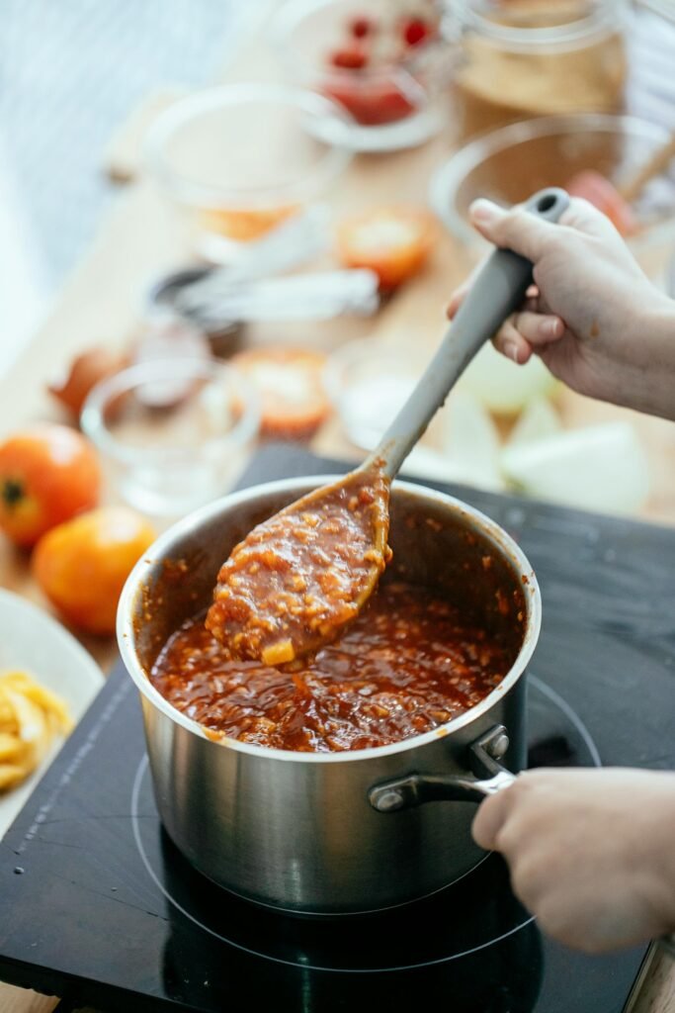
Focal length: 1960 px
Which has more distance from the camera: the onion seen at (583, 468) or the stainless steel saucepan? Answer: onion
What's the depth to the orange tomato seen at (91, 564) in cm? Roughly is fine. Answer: 94
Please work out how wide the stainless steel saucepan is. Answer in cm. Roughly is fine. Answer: 16
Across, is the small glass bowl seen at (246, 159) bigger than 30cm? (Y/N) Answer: N.
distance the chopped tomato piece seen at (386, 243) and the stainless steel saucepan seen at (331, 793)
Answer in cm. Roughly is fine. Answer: 50
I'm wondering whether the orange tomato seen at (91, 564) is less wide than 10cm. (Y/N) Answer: Y.
